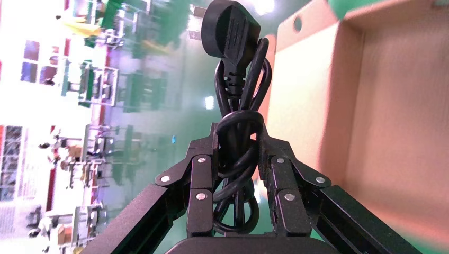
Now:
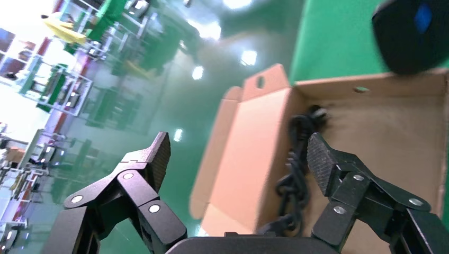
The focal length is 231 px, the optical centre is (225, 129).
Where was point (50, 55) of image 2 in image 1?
[74, 54]
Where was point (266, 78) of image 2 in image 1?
[305, 16]
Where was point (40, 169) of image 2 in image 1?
[98, 158]
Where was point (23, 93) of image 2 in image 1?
[63, 95]
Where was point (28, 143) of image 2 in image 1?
[81, 138]
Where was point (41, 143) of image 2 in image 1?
[92, 136]
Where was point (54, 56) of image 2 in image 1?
[78, 54]
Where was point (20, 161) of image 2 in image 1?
[81, 155]
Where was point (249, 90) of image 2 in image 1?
[285, 36]
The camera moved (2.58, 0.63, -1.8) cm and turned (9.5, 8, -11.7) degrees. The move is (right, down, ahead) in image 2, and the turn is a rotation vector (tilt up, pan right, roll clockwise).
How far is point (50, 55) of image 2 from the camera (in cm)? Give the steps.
Match in image 1: (74, 54)
Lens distortion: small
With the camera's turn undone = (74, 54) rotated by (-9.5, -8, 11.7) degrees = (49, 56)
Parallax in x = 49 - 50 = -1 px, too small to triangulate
Estimated depth ≈ 508.1 cm
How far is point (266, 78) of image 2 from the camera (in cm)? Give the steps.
Match in image 1: (305, 16)
Lens distortion: small
With the camera's turn undone = (305, 16) rotated by (-9.5, -8, 11.7) degrees = (282, 77)
Parallax in x = 282 - 266 = 16 px
Pixels from centre = 282 - 225 = 57 px
Depth = (focal length · move right - pixels from centre · move ahead) / parallax = (231 · 2.58 - 57 · (-1.8)) / 16 = (595.98 - (-102.6)) / 16 = 698.58 / 16 = 43.7 cm
